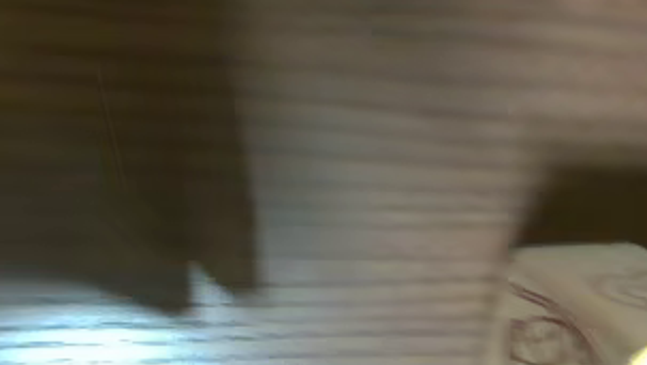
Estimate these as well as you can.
The surface at (221, 233) has a depth from the camera of 10.3 cm.
Of the two, the surface at (7, 323) and the surface at (579, 150), the one nearest the camera is the surface at (7, 323).
The z-distance from the camera to the surface at (490, 176) is 11.7 cm.
In this image, the depth of the surface at (539, 67) is roughly 11.3 cm.
